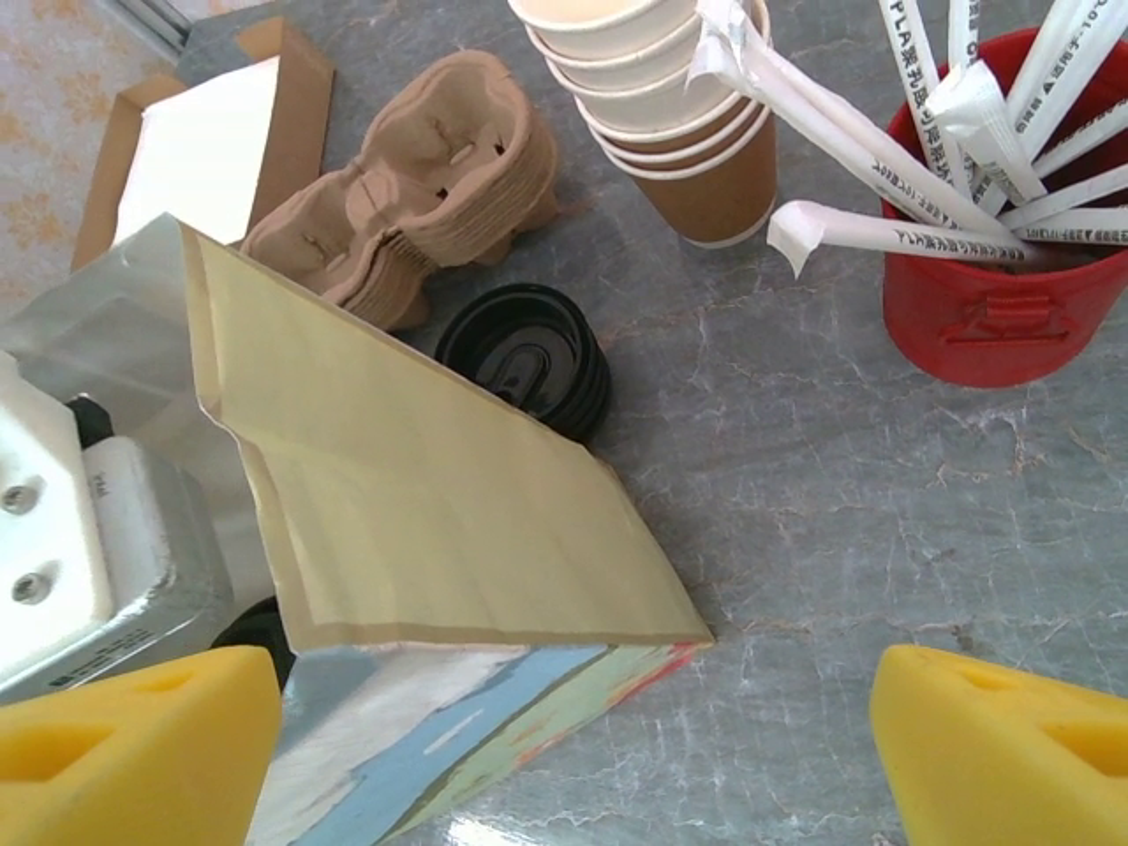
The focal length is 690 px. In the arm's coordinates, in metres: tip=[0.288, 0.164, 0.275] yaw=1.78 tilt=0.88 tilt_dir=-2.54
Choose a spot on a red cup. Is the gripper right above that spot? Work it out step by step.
Red cup: at (977, 326)
Spot straight below the gripper: (810, 662)
Gap right in the picture ~ 0.082 m
Gap up in the picture ~ 0.117 m
Picture right, in the arm's axes = (cos(yaw), sin(yaw)) = (cos(1.78), sin(1.78)) = (-0.208, 0.978)
Picture up, in the arm's axes = (-sin(yaw), cos(yaw)) = (-0.978, -0.208)
Move = gap right * picture right + gap up * picture up = 0.082 * (-0.208, 0.978) + 0.117 * (-0.978, -0.208) = (-0.131, 0.056) m
Goal = tip + move = (0.288, 0.164) + (-0.131, 0.056) = (0.157, 0.220) m
Length of the move = sqrt((-0.131)**2 + 0.056**2) = 0.142 m
Lined up (within 0.02 m)? 0.142 >= 0.02, so no
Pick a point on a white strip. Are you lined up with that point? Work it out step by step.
White strip: at (804, 224)
Spot straight below the gripper: (810, 662)
Gap right in the picture ~ 0.032 m
Gap up in the picture ~ 0.111 m
Picture right, in the arm's axes = (cos(yaw), sin(yaw)) = (cos(1.78), sin(1.78)) = (-0.208, 0.978)
Picture up, in the arm's axes = (-sin(yaw), cos(yaw)) = (-0.978, -0.208)
Move = gap right * picture right + gap up * picture up = 0.032 * (-0.208, 0.978) + 0.111 * (-0.978, -0.208) = (-0.115, 0.008) m
Goal = tip + move = (0.288, 0.164) + (-0.115, 0.008) = (0.173, 0.172) m
Length of the move = sqrt((-0.115)**2 + 0.008**2) = 0.115 m
Lined up (within 0.02 m)? 0.115 >= 0.02, so no
